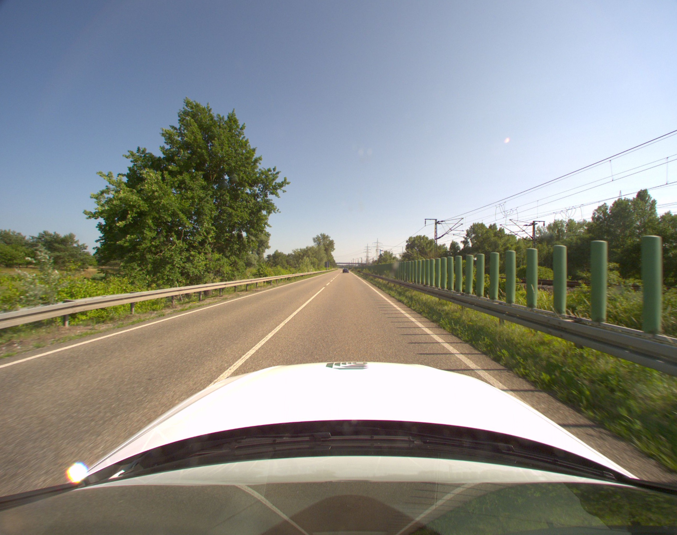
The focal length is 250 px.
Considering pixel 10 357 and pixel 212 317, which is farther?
pixel 212 317

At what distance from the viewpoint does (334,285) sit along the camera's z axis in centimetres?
2249

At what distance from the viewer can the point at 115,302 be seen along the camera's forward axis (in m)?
7.49

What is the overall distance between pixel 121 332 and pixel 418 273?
11.7 meters

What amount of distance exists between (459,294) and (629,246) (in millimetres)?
42120

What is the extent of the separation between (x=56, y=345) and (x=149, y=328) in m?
1.64

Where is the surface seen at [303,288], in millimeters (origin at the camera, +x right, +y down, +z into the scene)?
(-2981, 1668, 18980)

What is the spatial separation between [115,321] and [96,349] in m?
3.92

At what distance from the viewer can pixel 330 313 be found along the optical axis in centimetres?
850

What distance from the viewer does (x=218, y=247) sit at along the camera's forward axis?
1868 centimetres

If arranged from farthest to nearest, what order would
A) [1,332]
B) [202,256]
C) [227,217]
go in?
1. [227,217]
2. [202,256]
3. [1,332]

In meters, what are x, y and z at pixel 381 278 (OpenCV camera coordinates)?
(3.72, 1.17, 24.54)

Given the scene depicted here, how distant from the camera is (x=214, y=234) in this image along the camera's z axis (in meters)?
16.1

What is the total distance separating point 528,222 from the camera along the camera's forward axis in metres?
33.3

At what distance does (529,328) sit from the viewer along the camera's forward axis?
5.08m

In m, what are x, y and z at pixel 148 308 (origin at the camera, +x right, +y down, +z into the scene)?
(-8.36, 1.81, 10.86)

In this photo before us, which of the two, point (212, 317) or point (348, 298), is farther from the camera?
point (348, 298)

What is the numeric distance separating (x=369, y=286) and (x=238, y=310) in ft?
40.4

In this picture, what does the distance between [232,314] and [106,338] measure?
3145mm

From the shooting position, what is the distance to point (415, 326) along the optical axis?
6381 millimetres

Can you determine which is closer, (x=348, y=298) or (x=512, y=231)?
(x=348, y=298)

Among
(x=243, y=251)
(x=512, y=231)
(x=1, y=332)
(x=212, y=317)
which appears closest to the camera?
(x=1, y=332)

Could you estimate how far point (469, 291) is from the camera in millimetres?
7785
